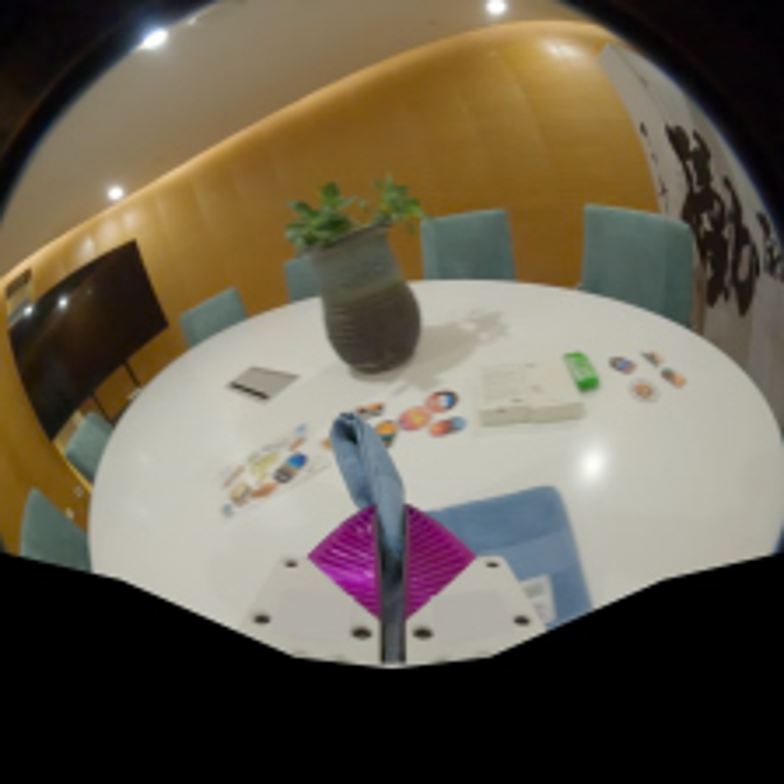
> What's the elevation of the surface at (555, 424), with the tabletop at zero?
approximately 0.000 m
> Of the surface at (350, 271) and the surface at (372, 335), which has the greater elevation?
the surface at (350, 271)
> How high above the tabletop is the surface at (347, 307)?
approximately 0.161 m
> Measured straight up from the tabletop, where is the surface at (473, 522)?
approximately 0.022 m
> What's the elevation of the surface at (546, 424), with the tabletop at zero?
approximately 0.000 m
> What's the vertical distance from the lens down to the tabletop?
approximately 0.304 m
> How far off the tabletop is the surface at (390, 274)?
approximately 0.191 m
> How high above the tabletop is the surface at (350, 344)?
approximately 0.092 m
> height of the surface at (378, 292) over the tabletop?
approximately 0.170 m
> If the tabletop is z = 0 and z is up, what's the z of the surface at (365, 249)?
approximately 0.253 m
